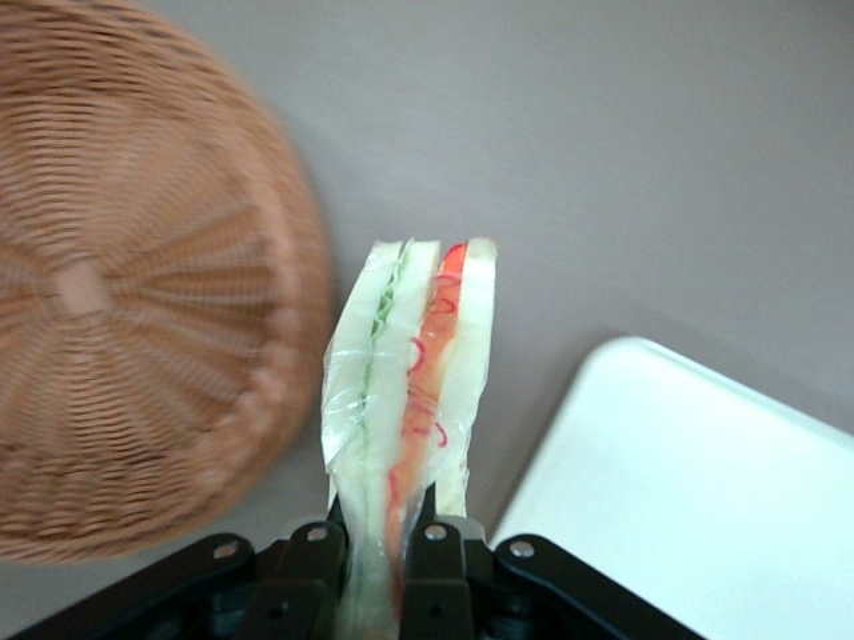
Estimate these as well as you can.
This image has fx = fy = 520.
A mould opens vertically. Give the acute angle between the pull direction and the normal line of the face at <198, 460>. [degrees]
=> about 55°
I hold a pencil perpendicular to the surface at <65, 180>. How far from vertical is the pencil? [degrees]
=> about 1°
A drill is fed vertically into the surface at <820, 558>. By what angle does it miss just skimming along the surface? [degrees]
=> about 89°
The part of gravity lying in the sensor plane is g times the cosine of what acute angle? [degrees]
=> about 82°
